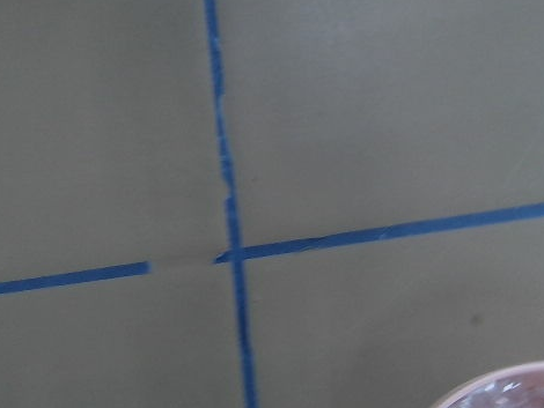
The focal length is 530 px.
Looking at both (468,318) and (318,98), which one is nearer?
(468,318)

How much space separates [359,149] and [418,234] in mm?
80

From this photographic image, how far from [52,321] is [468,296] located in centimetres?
33.0

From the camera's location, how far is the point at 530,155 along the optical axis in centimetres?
41.4

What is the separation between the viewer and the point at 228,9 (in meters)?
0.457

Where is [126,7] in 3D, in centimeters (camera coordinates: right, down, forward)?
(-12.7, -17.2, 46.8)

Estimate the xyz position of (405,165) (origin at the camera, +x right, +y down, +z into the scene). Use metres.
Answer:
(0.103, -0.029, 0.422)

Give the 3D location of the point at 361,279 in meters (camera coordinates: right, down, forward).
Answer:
(0.069, 0.058, 0.413)

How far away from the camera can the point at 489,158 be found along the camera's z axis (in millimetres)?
417

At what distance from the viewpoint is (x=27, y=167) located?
455 millimetres

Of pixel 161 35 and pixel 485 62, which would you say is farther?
pixel 161 35

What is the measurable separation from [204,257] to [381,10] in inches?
9.64

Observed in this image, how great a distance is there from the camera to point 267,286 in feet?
1.377

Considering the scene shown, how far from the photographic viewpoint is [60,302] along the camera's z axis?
0.434 metres

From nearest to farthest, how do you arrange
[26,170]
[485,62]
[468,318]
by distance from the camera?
[468,318] → [485,62] → [26,170]

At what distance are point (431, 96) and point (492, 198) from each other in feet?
0.300

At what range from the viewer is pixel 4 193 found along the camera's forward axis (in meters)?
0.454

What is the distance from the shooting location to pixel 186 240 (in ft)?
1.415

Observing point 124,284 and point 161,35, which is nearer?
point 124,284

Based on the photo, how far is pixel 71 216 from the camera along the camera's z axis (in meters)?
0.445

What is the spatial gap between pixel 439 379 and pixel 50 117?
1.254 ft

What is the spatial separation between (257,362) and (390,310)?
11.0 centimetres

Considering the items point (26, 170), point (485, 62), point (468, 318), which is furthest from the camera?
point (26, 170)
